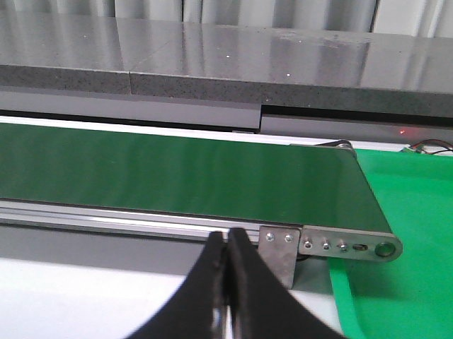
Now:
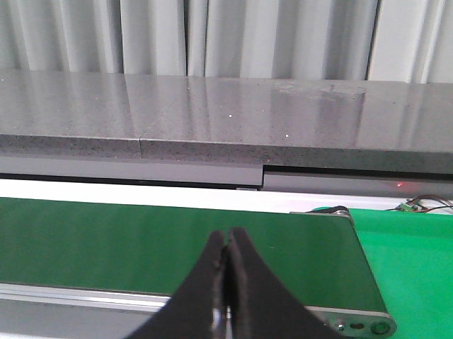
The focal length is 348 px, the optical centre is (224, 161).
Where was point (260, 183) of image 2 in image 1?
[257, 126]
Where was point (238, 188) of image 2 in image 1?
[233, 131]
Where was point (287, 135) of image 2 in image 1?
[288, 75]
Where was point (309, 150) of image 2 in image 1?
[311, 88]
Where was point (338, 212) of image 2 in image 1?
[341, 145]
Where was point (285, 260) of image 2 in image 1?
[283, 185]
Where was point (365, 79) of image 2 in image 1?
[370, 31]
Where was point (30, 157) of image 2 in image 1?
[13, 91]
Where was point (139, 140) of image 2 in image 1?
[129, 73]
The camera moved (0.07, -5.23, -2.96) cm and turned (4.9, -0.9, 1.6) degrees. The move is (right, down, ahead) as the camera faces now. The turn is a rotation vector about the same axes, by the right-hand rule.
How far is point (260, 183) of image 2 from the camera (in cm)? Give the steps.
Match in image 1: (257, 126)
Lens distortion: small
Corrected for the turn = (257, 126) rotated by (-4.9, 0.9, -1.6) degrees = (262, 155)
Shift in y = 155 - 183 = -28 px
Pixels from centre = 155 - 161 = -6 px
Depth = (focal length * move down - pixels from centre * move ahead) / shift = (348 * (-5.23) - (-6) * (-2.96)) / (-28) = (-1820.04 - 17.76) / (-28) = -1837.8 / (-28) = 65.6 cm
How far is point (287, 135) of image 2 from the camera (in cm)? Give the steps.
Match in image 1: (288, 75)
Lens distortion: small
Corrected for the turn = (288, 75) rotated by (-4.9, 0.9, -1.6) degrees = (291, 104)
Shift in y = 104 - 135 = -31 px
Pixels from centre = 104 - 161 = -57 px
Depth = (focal length * move down - pixels from centre * move ahead) / shift = (348 * (-5.23) - (-57) * (-2.96)) / (-31) = (-1820.04 - 168.72) / (-31) = -1988.76 / (-31) = 64.2 cm
